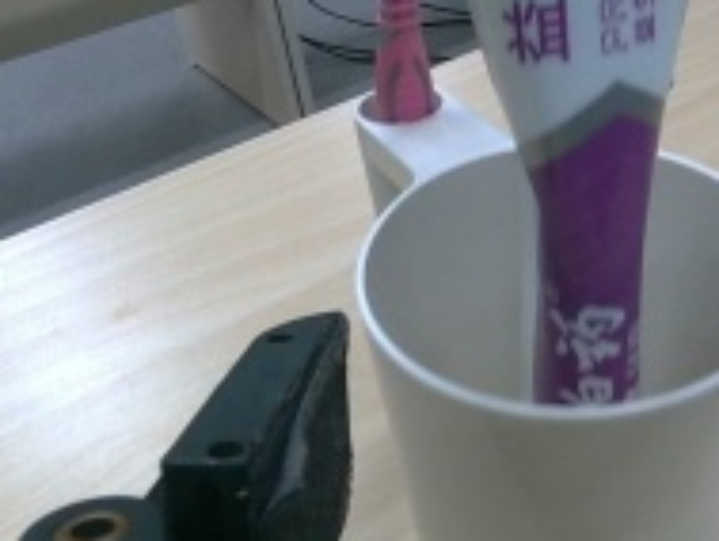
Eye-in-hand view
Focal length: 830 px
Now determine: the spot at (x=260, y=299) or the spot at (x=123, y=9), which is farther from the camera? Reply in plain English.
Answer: Farther: the spot at (x=123, y=9)
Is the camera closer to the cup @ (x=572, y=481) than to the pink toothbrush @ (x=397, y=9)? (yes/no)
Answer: Yes
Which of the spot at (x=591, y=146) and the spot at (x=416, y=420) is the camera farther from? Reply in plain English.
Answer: The farther one is the spot at (x=416, y=420).
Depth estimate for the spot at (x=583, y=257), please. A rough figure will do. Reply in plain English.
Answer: It's about 11 cm away.
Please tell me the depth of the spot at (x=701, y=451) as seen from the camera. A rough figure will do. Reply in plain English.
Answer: Its depth is about 12 cm.
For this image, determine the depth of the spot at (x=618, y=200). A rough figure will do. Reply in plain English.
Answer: Maybe 11 cm.
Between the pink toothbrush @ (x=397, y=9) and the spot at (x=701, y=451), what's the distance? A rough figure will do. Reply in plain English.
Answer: Somewhere around 10 cm.
